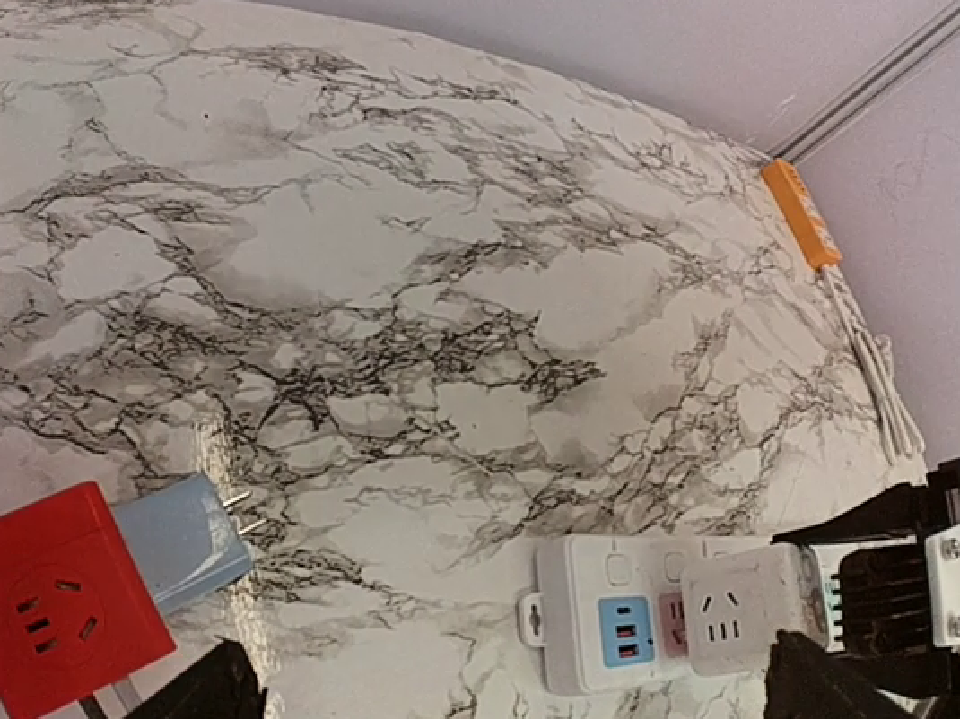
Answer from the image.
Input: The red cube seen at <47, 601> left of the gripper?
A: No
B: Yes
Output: B
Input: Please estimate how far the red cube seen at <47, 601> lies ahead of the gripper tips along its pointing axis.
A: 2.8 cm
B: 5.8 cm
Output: A
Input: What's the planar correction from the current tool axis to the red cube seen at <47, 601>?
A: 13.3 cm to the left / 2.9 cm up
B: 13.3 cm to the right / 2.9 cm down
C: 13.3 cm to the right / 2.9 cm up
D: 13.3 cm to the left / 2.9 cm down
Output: D
